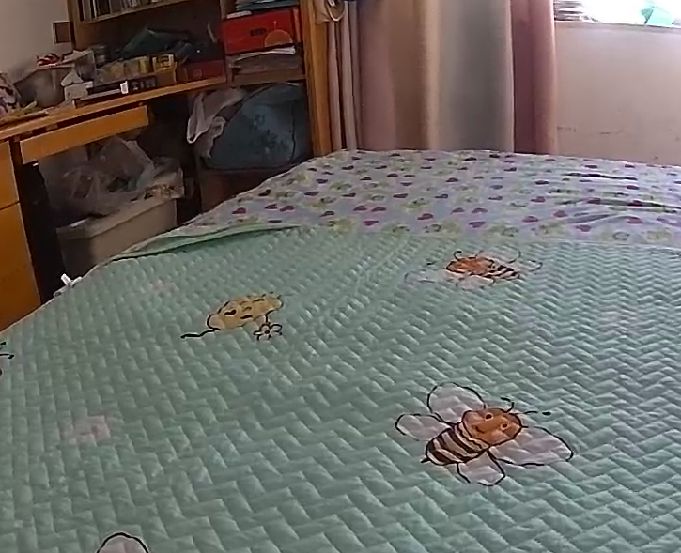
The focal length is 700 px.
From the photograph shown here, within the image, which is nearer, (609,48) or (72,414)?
(72,414)

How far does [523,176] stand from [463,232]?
1.434ft

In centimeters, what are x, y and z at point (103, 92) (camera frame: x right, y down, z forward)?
(-73.8, -59.6, 207.3)

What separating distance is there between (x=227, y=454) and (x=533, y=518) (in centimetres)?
23.6

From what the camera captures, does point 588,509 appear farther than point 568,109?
No

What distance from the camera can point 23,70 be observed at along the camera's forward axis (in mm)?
2259

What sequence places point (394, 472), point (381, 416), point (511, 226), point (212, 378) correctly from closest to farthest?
point (394, 472) < point (381, 416) < point (212, 378) < point (511, 226)

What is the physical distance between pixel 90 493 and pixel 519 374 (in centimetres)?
37.5

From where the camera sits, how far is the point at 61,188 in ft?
7.234

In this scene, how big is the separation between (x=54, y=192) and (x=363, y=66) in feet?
3.742

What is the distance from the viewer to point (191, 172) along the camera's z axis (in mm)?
2503

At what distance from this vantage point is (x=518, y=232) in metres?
1.068

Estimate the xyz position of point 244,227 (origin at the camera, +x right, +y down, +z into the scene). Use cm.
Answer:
(-15.1, -7.9, 110.9)

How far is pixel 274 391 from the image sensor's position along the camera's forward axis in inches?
23.92

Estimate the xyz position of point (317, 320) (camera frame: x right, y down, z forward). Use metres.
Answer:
(-0.024, 0.047, 0.749)

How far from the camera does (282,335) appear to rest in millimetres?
722

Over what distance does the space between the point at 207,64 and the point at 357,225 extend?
1488mm

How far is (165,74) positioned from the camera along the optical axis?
7.478ft

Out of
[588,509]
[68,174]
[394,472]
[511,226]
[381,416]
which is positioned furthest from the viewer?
[68,174]

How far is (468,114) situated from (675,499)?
219.0cm

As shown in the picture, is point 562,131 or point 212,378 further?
point 562,131

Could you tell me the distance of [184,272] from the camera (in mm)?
973

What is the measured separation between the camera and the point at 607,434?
0.501m
